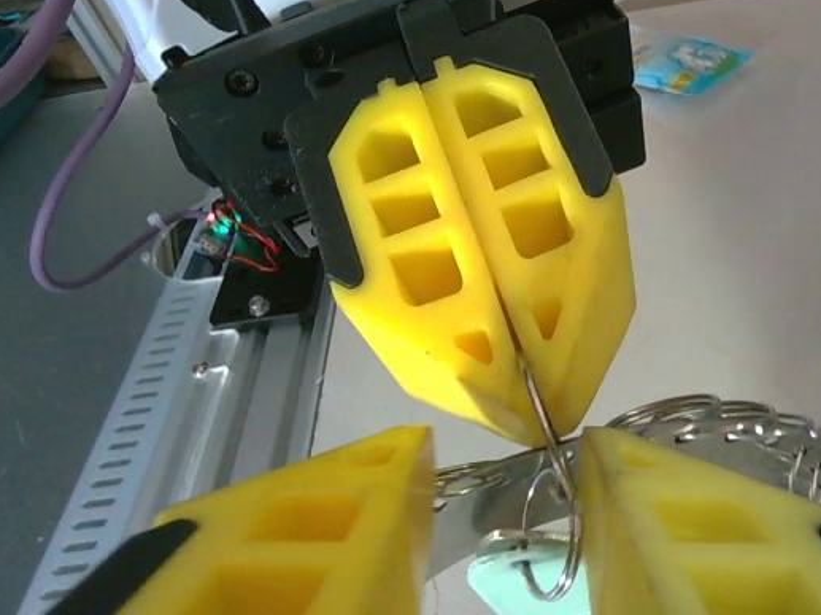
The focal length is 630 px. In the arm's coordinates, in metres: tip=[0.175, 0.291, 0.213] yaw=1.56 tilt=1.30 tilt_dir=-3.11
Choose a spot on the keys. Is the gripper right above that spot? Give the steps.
Keys: pixel (505, 590)
Spot straight below the gripper: (516, 491)
Offset right in the image ≈ -0.004 m
Offset up in the image ≈ -0.008 m
Image right, in the arm's axes = (cos(yaw), sin(yaw)) = (cos(1.56), sin(1.56)) = (0.011, 1.000)
Image up, in the arm's axes = (-sin(yaw), cos(yaw)) = (-1.000, 0.011)
Move = offset right * image right + offset up * image up = -0.004 * (0.011, 1.000) + (-0.008) * (-1.000, 0.011) = (0.008, -0.004) m
New position = tip + move = (0.175, 0.291) + (0.008, -0.004) = (0.183, 0.287) m
Distance to move = sqrt(0.008^2 + (-0.004)^2) = 0.009 m
Lined up (within 0.02 m)? 0.009 < 0.02, so yes
